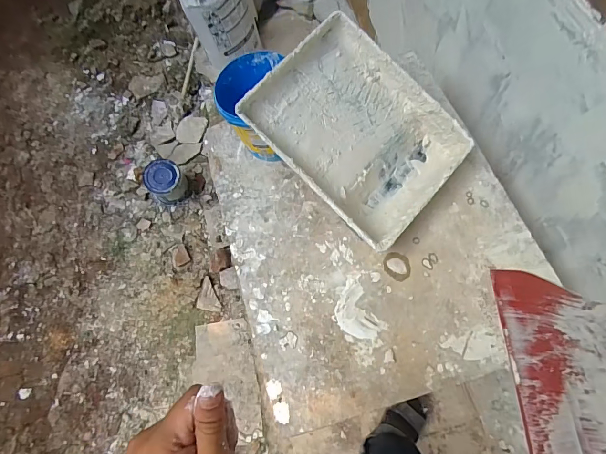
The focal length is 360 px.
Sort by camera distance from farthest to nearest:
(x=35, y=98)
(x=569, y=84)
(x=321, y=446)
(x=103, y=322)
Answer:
(x=35, y=98), (x=103, y=322), (x=321, y=446), (x=569, y=84)

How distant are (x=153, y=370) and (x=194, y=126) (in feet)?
3.57

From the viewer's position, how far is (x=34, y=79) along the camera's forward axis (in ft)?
6.65

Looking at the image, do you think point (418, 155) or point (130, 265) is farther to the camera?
point (130, 265)

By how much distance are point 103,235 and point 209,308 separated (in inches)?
23.60

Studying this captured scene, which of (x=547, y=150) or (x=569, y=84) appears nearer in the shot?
(x=569, y=84)

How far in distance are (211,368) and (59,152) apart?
1.34m

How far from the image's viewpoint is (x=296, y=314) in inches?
26.00

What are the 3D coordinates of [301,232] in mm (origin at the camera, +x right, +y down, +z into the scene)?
(-2, 12, 719)

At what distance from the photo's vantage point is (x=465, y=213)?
68.0 cm

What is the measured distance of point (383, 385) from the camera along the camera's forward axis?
1.959 ft

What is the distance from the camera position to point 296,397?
0.60m

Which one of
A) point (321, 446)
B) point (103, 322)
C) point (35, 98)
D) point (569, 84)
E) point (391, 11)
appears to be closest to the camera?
point (569, 84)

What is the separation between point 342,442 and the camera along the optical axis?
102.6 centimetres

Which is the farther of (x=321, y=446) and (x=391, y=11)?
(x=391, y=11)

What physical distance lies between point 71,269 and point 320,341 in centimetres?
134.2

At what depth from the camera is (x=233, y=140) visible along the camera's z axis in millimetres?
834

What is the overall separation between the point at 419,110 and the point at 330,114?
177mm

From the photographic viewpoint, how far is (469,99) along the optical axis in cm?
86.9

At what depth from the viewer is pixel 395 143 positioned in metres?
0.71

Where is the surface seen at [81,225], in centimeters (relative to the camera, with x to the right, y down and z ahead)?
(-98.4, -0.7, 158.1)

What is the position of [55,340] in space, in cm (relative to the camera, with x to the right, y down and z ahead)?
(-97.8, 44.7, 140.5)

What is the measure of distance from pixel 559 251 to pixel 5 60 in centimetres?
289.5
